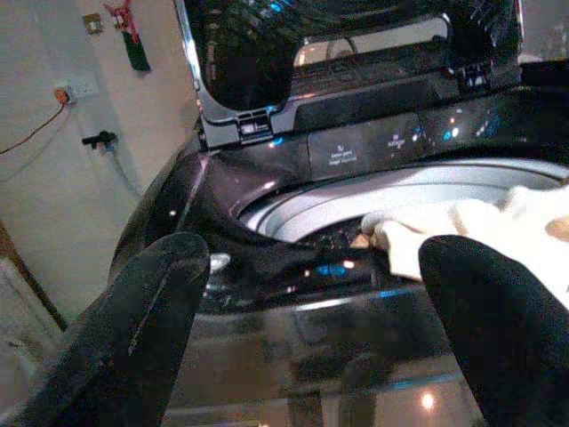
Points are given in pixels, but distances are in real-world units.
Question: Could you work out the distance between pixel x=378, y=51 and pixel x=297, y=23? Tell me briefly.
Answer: About 12.9 cm.

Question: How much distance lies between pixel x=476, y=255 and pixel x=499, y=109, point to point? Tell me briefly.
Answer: Around 54.1 cm, point to point.

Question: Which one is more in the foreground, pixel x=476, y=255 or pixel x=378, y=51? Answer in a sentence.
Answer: Pixel x=476, y=255 sits closer.

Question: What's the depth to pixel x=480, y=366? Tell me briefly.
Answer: Looks like 7.6 cm.

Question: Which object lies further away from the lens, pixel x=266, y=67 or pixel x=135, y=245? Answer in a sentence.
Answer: The more distant is pixel x=266, y=67.

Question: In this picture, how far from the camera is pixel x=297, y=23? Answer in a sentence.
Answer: I'd say 46.4 cm.

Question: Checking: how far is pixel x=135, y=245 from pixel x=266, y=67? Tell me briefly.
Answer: Roughly 32.3 cm.

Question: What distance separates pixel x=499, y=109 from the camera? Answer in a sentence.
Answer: I'd say 52.6 cm.

